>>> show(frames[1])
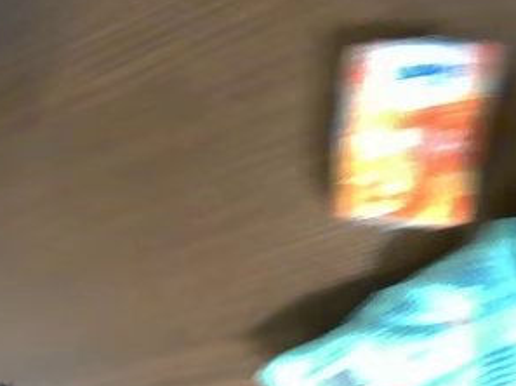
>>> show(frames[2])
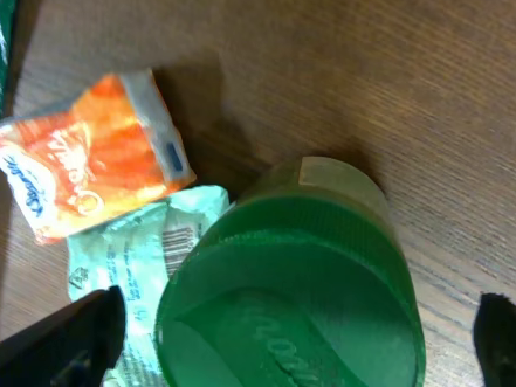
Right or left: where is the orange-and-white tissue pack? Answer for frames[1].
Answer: right
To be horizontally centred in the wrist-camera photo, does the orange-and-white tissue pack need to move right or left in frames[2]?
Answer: right
